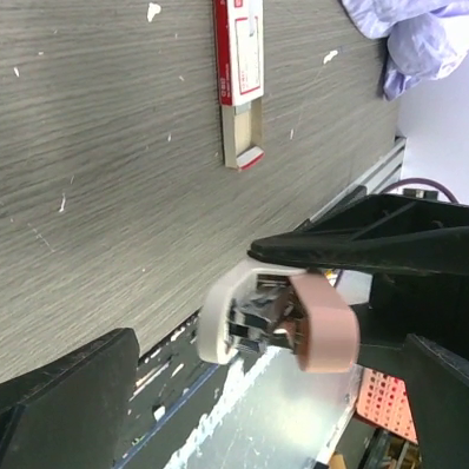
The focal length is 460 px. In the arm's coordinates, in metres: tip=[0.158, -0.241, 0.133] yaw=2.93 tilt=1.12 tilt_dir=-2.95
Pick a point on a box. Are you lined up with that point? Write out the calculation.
Box: pixel (239, 26)
Going straight down, the gripper lands at: (267, 337)
Error right in the picture: about 0.159 m (measured parallel to the ground, though from here the point appears left of the landing spot)
Error up in the picture: about 0.086 m
Picture right, in the arm's axes = (cos(yaw), sin(yaw)) = (cos(2.93), sin(2.93)) = (-0.978, 0.210)
Picture up, in the arm's axes = (-sin(yaw), cos(yaw)) = (-0.210, -0.978)
Move = error right * picture right + error up * picture up = 0.159 * (-0.978, 0.210) + 0.086 * (-0.210, -0.978) = (-0.174, -0.051) m
Target = tip + move = (0.158, -0.241) + (-0.174, -0.051) = (-0.016, -0.292) m
Distance to move = sqrt((-0.174)^2 + (-0.051)^2) = 0.181 m
Lined up (within 0.02 m)? 0.181 >= 0.02, so no
